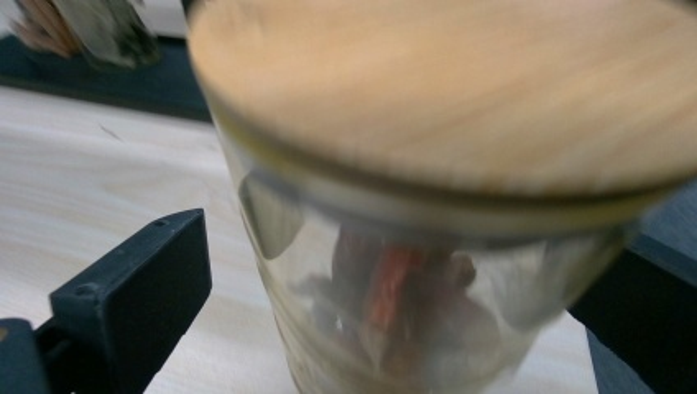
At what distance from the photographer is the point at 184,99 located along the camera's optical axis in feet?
0.96

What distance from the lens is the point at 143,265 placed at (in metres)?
0.06

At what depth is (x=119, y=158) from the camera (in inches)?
10.44

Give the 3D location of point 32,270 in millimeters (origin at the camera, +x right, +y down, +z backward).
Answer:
(-178, 41, -200)

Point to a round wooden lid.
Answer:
[461,91]

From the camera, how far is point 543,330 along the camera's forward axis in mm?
174

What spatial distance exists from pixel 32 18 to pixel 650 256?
0.45 metres

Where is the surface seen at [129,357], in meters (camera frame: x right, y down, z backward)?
(-0.037, 0.027, -0.060)

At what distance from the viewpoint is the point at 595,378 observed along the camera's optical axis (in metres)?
0.16

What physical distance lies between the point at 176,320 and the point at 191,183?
190 mm

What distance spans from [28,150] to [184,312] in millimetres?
292

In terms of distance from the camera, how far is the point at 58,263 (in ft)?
0.66

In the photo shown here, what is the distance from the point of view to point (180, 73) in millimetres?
326

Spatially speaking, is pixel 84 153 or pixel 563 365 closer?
pixel 563 365

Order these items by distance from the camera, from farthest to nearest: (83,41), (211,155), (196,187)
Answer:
(83,41), (211,155), (196,187)

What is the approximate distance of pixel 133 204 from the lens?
0.23 meters

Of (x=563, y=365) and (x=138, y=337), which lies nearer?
(x=138, y=337)

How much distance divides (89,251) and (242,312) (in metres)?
0.10
